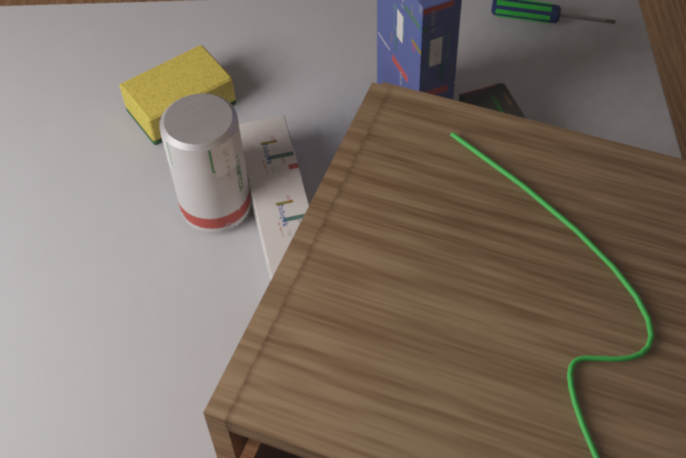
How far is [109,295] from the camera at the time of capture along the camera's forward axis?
890 mm

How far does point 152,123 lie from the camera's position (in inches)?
38.09

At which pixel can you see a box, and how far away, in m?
(274, 185), 0.912 m

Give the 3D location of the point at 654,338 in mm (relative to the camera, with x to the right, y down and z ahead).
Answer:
(193, 68, 626)

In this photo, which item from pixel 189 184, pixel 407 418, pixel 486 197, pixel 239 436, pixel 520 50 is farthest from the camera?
pixel 520 50

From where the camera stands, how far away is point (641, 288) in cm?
64.8

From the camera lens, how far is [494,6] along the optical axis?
42.37 inches

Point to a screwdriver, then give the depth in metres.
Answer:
[537, 11], 1.069 metres

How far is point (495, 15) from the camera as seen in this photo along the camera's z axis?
42.72 inches

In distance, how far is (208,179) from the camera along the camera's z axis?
861mm

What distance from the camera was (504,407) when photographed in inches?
23.65

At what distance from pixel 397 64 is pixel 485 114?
0.22 metres

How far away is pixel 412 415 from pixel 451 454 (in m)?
0.03

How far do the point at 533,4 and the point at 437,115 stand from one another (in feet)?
1.27

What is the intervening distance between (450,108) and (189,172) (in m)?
0.24

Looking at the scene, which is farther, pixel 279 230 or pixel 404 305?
pixel 279 230

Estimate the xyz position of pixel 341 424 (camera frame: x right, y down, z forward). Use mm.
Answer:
(-1, 116, 597)

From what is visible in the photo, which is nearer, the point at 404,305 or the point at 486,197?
the point at 404,305

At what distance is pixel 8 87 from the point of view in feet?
3.43
